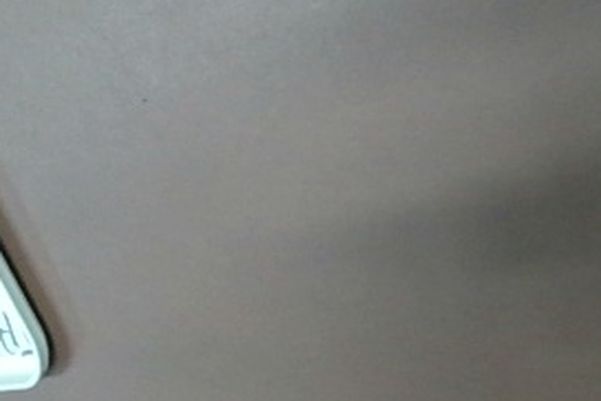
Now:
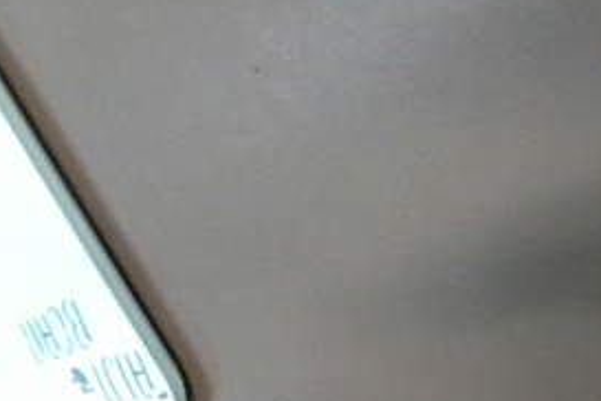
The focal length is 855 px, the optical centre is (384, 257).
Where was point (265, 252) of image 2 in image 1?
[134, 240]
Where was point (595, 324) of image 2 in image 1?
[387, 319]
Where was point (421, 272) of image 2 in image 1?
[262, 269]
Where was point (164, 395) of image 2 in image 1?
[27, 352]
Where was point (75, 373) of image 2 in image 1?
out of view
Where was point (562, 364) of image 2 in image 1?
[362, 346]
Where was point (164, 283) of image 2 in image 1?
[38, 256]
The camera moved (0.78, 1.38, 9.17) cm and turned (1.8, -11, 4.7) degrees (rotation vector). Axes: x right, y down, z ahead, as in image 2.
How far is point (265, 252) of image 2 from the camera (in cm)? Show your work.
Match in image 1: (134, 240)
Lens distortion: small
Corrected for the turn = (134, 240) rotated by (-1.8, 11, -4.7) degrees = (305, 280)
Shift in x = 305 - 265 = 40 px
Pixels from centre = 305 - 384 = -79 px
Depth = (focal length × move right - pixels from centre × move ahead) / shift = (855 × 0.78 - (-79) × 9.17) / 40 = (666.9 - (-724.43)) / 40 = 1391.33 / 40 = 34.8 cm
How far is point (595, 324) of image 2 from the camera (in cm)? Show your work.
Match in image 1: (387, 319)
Lens distortion: small
Corrected for the turn = (387, 319) rotated by (-1.8, 11, -4.7) degrees = (560, 340)
Shift in x = 560 - 595 = -35 px
Pixels from centre = 560 - 384 = 176 px
Depth = (focal length × move right - pixels from centre × move ahead) / shift = (855 × 0.78 - 176 × 9.17) / (-35) = (666.9 - 1613.92) / (-35) = -947.02 / (-35) = 27.1 cm
